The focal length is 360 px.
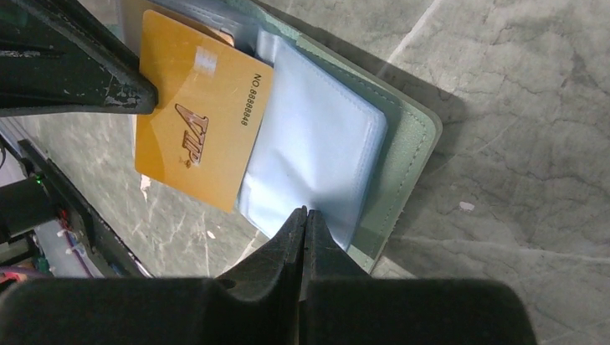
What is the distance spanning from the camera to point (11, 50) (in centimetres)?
12.5

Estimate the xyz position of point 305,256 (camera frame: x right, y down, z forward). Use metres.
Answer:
(0.000, 0.022, 0.096)

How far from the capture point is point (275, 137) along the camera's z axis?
0.478ft

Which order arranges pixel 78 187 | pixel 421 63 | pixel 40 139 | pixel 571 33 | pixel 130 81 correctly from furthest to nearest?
1. pixel 40 139
2. pixel 78 187
3. pixel 130 81
4. pixel 421 63
5. pixel 571 33

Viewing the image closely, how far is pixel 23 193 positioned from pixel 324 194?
18.75 inches

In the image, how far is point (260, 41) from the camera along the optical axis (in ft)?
0.437

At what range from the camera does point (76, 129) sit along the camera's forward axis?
35.2 cm

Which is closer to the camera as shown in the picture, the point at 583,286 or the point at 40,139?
the point at 583,286

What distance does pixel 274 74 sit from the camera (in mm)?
134

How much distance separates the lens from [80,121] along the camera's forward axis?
33.4 centimetres

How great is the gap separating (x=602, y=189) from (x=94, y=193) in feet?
1.416

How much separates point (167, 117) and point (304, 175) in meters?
0.068

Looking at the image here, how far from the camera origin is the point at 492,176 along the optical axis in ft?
0.334

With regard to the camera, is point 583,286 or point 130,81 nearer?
point 583,286

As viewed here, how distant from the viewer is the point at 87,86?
5.64 inches

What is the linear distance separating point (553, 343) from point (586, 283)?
1.02 inches

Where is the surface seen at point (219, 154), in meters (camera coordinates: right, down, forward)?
(-0.038, -0.008, 0.164)

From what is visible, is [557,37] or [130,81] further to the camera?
[130,81]

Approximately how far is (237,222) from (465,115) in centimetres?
14.5

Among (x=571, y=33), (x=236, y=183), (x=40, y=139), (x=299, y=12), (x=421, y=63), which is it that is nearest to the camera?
(x=571, y=33)

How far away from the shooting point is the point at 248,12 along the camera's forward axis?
0.138 m

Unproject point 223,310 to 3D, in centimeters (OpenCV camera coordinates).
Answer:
(-0.8, 1.4, 3.8)

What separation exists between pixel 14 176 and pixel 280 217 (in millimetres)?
555
